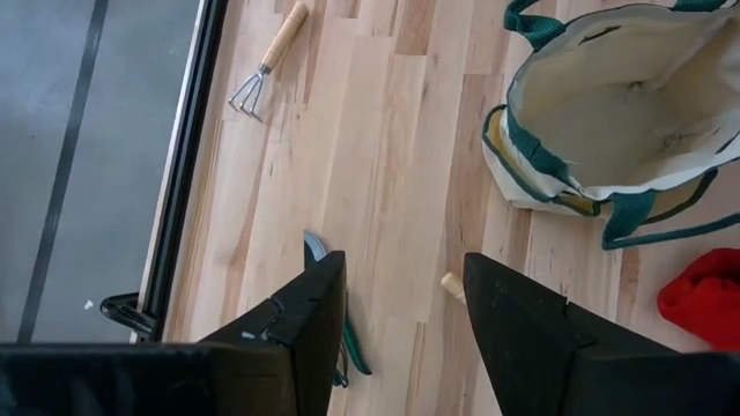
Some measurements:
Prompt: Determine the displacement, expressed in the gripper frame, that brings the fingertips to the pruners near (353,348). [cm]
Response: You'd move 3.2 cm left, 22.1 cm down and 23.1 cm forward.

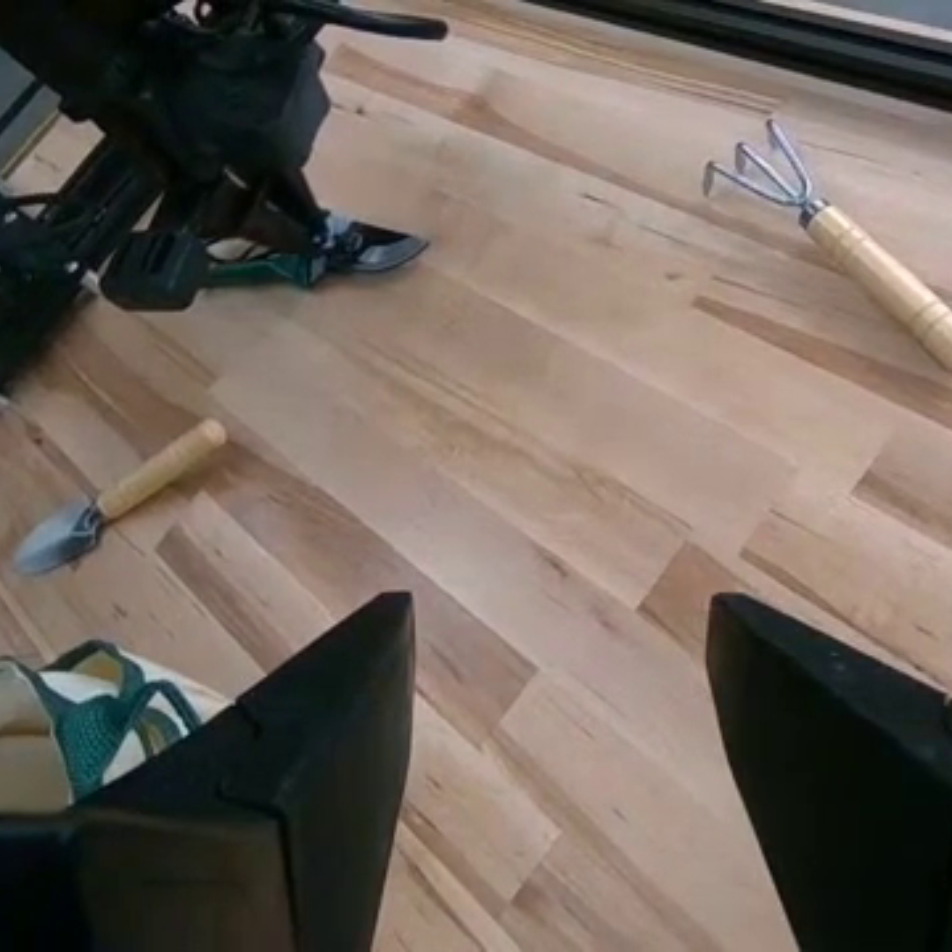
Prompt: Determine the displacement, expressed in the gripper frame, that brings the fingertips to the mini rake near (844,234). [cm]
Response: You'd move 14.1 cm right, 2.5 cm up and 28.7 cm forward.

